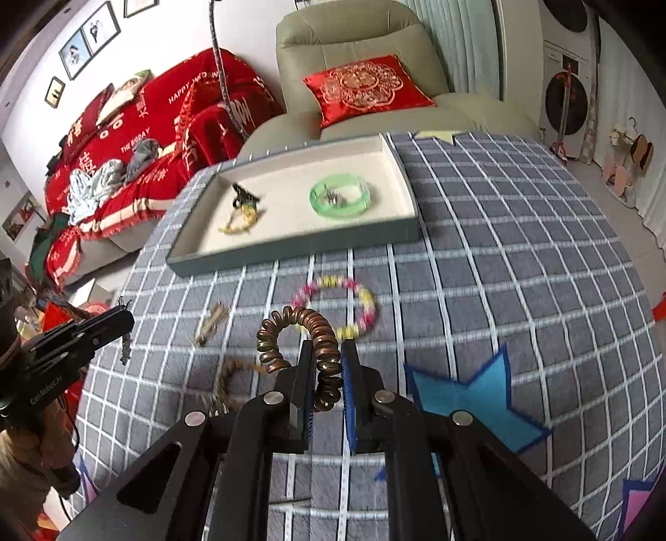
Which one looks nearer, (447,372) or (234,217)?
(447,372)

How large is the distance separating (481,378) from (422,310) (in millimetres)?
74

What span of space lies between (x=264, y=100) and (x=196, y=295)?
4.531 ft

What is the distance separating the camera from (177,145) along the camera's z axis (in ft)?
2.960

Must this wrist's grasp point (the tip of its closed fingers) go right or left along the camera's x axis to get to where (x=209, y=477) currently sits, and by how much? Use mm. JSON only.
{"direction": "left", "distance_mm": 34}

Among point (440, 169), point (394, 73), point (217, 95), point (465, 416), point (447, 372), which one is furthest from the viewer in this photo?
point (217, 95)

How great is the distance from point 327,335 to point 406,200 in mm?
203

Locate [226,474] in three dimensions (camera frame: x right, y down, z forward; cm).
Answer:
(-2.3, 4.4, 4.4)

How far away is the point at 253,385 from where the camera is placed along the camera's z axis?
0.633ft

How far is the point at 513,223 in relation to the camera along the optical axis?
0.225 meters

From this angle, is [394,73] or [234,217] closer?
[234,217]

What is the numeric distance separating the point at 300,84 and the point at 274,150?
0.761 meters

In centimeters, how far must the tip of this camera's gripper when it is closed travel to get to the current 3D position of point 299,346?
8.1

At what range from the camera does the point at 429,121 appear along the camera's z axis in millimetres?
589

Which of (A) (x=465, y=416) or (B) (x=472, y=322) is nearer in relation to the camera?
(A) (x=465, y=416)

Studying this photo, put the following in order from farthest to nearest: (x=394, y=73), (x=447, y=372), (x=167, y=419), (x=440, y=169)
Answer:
(x=394, y=73)
(x=440, y=169)
(x=167, y=419)
(x=447, y=372)

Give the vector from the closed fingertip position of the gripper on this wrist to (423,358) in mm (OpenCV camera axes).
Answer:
(71, 19, 47)

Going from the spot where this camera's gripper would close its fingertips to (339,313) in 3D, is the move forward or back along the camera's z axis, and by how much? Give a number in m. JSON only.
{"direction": "forward", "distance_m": 0.086}

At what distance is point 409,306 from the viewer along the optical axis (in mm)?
204

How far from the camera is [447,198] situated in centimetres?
26.9

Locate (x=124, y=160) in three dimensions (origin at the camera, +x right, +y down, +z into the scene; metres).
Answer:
(-1.372, -0.842, 1.180)

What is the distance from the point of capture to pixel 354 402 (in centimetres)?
7.8

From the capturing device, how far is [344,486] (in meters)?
0.134

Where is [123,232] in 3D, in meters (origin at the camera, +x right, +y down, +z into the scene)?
(-1.092, -0.282, 1.045)

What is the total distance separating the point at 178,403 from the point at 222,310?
0.106 metres

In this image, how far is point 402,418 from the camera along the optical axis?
0.067 meters

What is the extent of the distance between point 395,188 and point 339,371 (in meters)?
0.256
